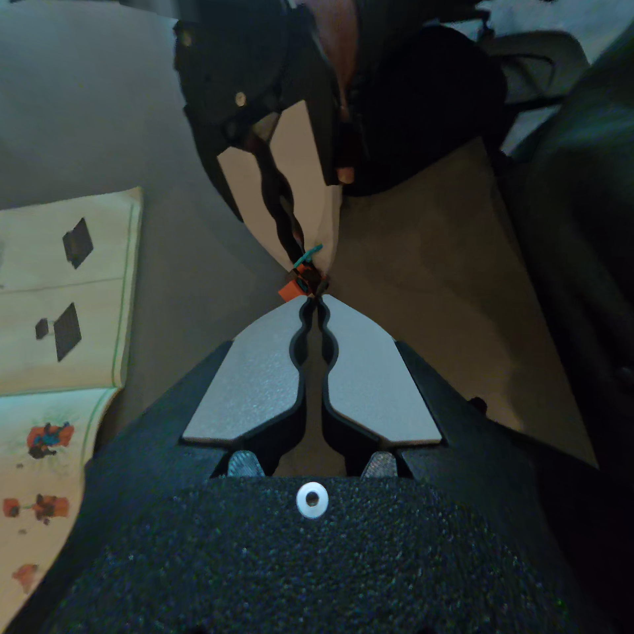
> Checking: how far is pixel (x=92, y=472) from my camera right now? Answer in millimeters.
200 mm.
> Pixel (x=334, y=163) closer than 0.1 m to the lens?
Nope
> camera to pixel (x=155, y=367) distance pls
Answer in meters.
About 0.235 m from the camera.
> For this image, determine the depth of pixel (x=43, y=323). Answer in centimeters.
Depth: 25.5 cm.
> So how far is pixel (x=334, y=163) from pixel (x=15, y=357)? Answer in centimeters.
Close to 33.5 cm.
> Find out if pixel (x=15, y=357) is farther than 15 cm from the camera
Yep
